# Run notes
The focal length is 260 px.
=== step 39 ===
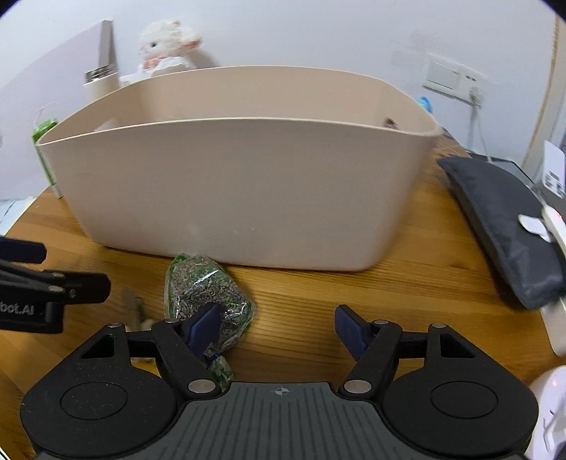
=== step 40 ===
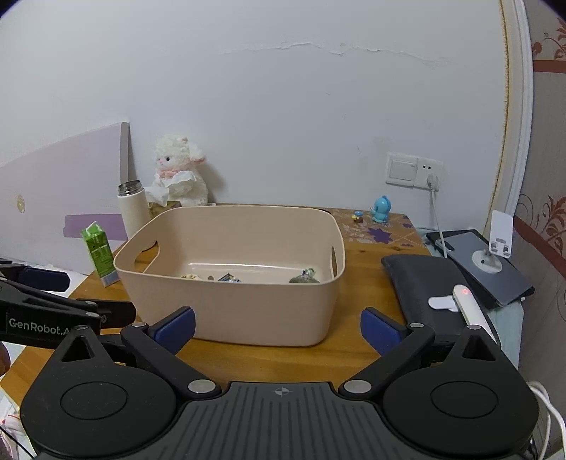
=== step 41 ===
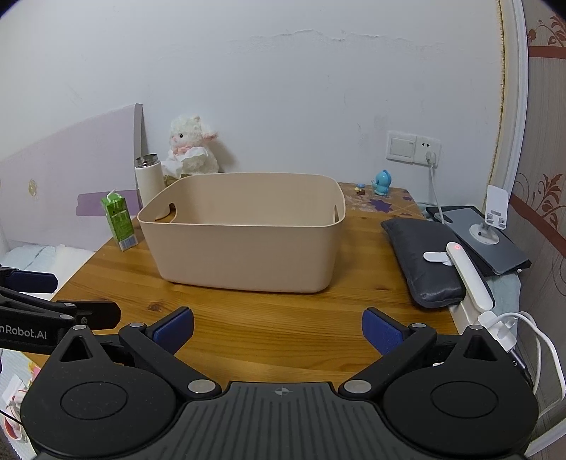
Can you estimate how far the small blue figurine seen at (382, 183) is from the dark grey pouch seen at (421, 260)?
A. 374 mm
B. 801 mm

A

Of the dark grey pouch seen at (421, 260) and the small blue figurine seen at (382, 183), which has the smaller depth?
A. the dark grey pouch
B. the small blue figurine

A

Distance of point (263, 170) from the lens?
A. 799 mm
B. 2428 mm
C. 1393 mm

A

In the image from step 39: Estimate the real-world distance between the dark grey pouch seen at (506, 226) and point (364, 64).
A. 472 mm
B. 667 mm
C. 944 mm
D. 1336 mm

A

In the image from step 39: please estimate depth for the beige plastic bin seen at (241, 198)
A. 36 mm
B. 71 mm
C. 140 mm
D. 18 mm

C

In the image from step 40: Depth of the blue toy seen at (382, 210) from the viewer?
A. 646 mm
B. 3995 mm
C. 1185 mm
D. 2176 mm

A

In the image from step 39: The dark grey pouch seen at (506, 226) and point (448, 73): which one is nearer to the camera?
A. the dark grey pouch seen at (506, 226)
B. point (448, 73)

A

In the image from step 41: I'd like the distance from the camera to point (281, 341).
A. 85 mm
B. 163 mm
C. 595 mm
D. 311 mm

D

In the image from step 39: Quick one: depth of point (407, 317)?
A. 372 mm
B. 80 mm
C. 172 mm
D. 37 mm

C

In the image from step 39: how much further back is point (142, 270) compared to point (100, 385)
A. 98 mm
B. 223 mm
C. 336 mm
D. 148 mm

D

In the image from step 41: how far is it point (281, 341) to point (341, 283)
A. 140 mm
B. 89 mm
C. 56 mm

A

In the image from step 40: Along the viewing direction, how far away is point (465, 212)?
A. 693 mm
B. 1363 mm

A

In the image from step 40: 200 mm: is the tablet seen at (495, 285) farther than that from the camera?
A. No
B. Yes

B

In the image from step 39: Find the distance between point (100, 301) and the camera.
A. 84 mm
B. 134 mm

B

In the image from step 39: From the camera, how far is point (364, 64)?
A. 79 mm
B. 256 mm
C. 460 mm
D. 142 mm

C

